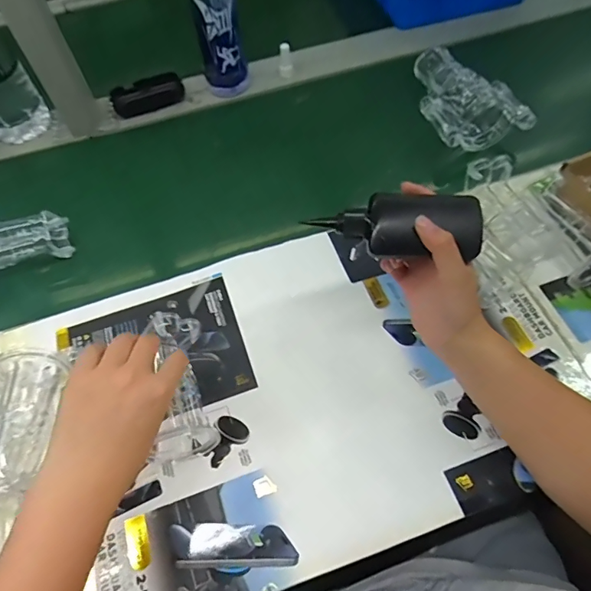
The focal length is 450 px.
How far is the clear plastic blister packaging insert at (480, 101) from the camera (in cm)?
65.3
